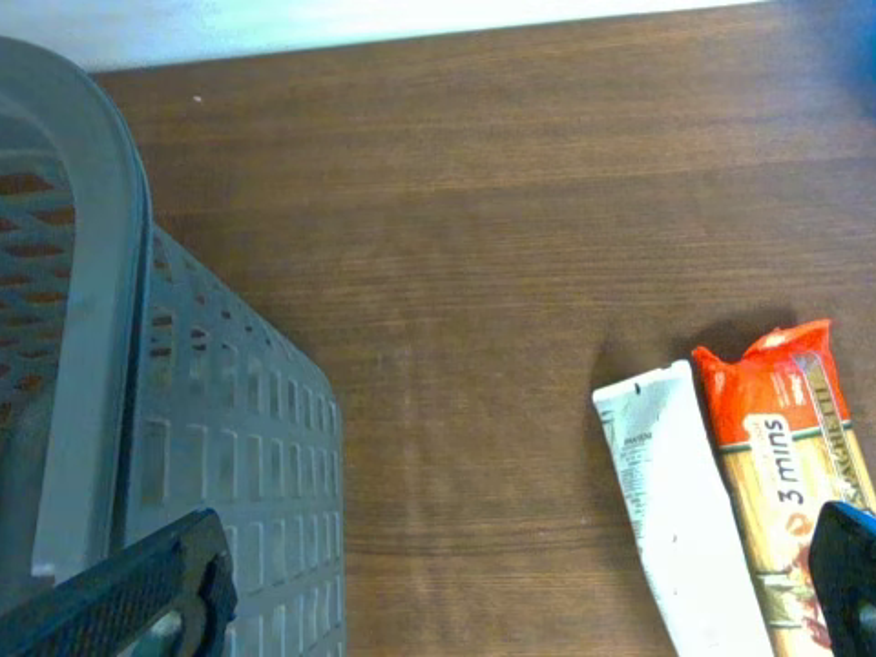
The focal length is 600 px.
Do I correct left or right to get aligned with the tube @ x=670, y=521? Right.
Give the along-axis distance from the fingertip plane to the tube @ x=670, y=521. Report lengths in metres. 0.20 m.
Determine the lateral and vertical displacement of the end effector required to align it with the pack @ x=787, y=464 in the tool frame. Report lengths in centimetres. 16 cm right and 16 cm down.
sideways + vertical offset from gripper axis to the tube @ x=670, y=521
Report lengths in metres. 0.09 m right and 0.19 m down.
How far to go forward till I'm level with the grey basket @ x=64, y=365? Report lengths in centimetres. 5 cm.
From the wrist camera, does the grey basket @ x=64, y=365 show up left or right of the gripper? Left.
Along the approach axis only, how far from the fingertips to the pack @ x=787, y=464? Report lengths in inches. 8 in.
